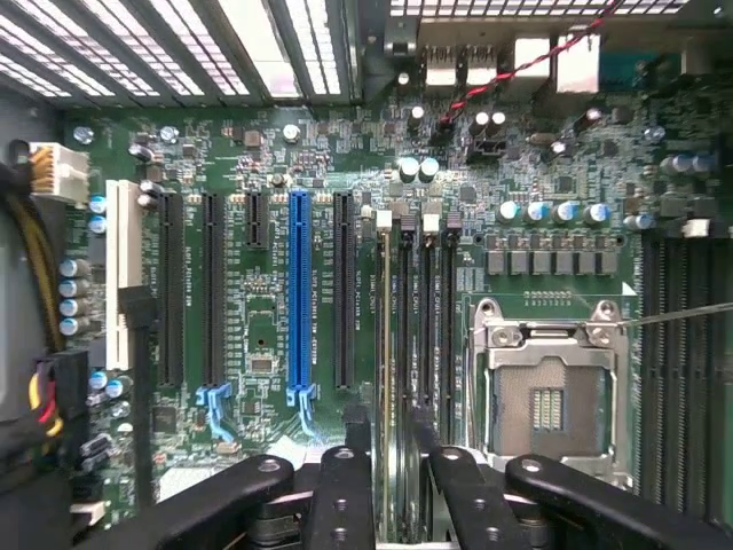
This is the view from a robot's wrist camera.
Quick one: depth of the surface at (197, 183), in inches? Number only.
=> 9
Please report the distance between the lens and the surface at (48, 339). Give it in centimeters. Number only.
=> 21
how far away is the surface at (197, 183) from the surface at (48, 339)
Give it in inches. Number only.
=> 4
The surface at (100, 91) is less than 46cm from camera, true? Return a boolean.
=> true
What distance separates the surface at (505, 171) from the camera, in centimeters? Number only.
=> 21
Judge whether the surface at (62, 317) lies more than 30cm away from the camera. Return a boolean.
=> false
